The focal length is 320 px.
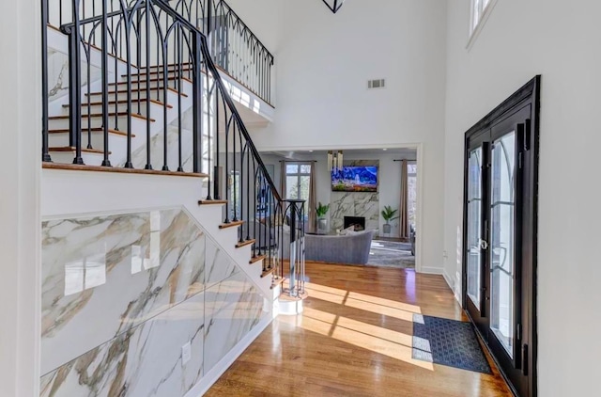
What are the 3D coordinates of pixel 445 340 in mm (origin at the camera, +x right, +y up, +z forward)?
(1365, -1330, 3008)

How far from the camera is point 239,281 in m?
2.60

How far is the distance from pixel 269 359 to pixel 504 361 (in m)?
1.81

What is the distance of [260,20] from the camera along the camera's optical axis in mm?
6137

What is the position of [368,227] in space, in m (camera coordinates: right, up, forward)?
(2.18, -0.92, 10.21)

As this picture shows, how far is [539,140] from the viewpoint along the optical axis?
1934mm

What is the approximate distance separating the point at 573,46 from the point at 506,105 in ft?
2.71

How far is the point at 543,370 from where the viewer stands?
1832 millimetres

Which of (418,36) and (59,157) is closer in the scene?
(59,157)

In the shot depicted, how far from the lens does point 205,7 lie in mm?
5934

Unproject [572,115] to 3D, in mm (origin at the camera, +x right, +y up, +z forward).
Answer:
(1341, 410, 1577)

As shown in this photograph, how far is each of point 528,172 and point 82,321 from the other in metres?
2.59

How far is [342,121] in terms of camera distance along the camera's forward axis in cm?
575

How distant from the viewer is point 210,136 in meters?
2.53

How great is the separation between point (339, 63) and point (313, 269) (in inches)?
144

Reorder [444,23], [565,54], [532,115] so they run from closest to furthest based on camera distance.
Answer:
[565,54] → [532,115] → [444,23]

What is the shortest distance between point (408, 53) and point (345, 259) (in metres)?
3.73

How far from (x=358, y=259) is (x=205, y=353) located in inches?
158

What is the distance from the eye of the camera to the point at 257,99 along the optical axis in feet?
17.6

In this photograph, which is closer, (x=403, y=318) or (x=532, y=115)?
(x=532, y=115)

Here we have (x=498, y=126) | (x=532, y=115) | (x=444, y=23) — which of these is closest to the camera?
(x=532, y=115)

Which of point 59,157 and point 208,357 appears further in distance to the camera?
point 208,357

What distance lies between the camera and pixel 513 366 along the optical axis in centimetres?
224
